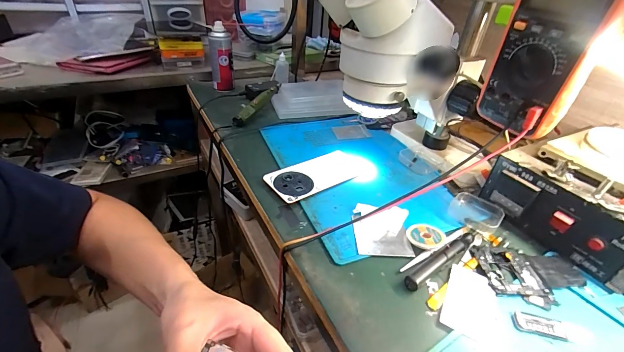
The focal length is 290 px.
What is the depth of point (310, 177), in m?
0.461
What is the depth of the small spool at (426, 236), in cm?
36.5
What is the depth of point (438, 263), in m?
0.335
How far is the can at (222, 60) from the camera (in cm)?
71.4
